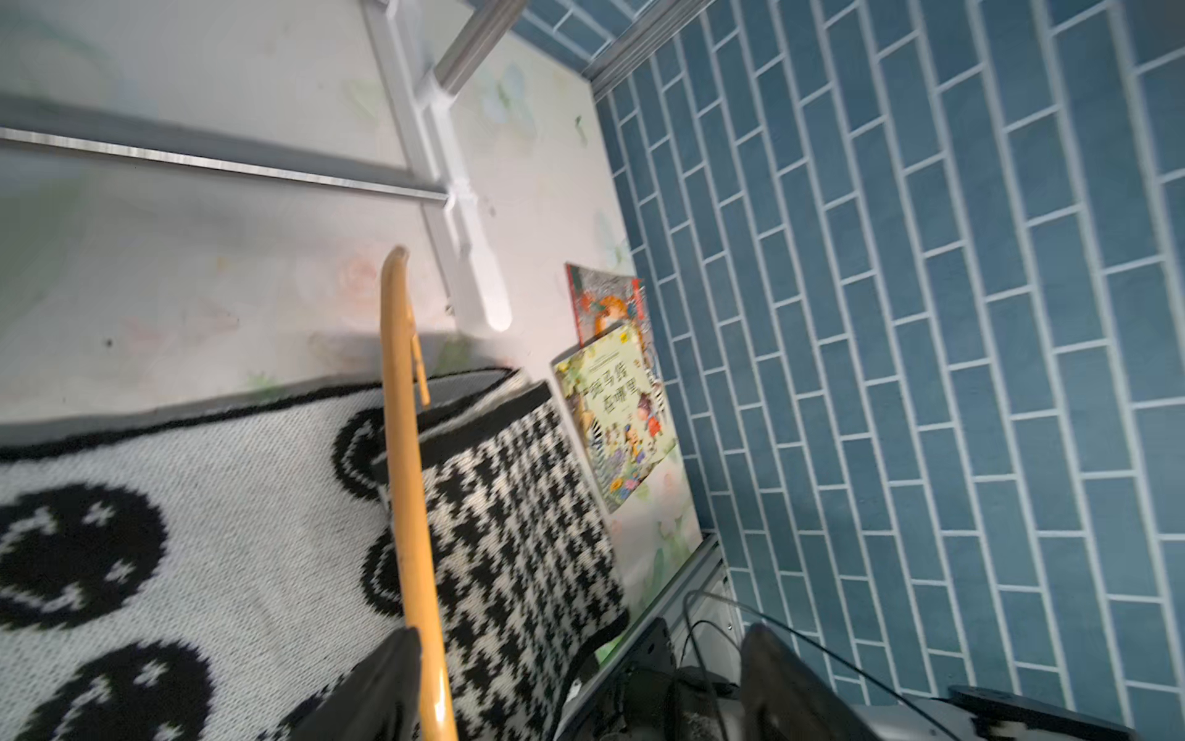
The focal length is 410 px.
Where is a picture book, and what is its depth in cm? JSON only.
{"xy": [615, 397], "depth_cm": 53.5}
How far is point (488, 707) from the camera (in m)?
0.263
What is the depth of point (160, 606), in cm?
20.0
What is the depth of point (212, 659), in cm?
21.0
